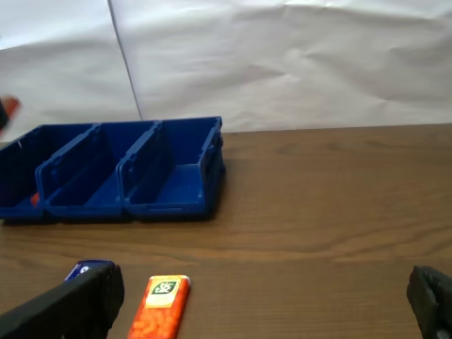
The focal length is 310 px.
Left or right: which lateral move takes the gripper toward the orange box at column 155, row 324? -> left
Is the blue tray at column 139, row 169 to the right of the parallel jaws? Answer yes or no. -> No
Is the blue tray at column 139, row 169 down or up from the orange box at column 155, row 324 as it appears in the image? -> up
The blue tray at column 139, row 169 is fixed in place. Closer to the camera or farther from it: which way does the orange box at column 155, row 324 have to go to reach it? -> farther
